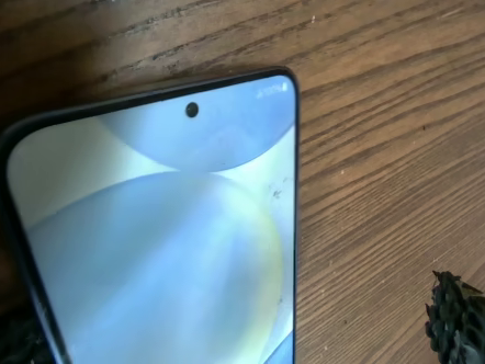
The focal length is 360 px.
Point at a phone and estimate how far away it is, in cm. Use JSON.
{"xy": [146, 179], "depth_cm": 8.7}
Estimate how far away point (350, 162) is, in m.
0.14
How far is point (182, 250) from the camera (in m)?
0.10
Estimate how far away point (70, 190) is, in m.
0.08
